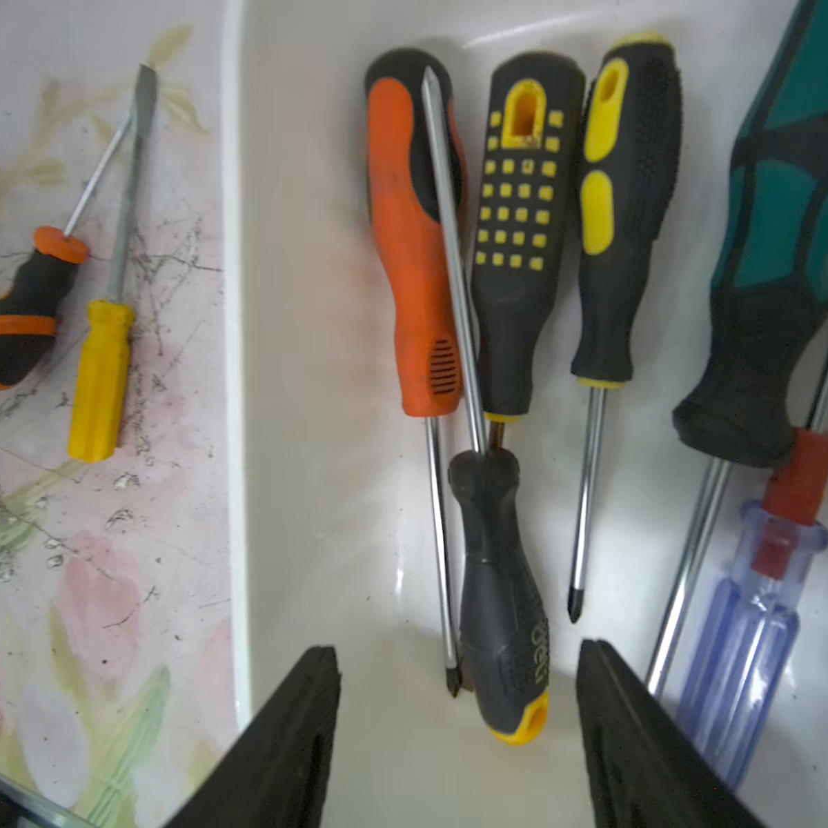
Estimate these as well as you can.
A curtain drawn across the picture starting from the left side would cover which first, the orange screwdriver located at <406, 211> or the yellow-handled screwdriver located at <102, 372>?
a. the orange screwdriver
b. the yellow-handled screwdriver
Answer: b
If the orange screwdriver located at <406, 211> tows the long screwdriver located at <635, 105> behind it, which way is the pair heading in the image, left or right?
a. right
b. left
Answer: b
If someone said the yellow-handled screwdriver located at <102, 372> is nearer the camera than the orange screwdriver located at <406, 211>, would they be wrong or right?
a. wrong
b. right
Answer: a
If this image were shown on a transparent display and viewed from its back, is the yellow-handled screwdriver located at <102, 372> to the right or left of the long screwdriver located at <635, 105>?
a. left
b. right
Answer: b
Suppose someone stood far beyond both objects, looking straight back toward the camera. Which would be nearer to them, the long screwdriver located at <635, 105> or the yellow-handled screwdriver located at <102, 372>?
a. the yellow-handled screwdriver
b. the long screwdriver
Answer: a
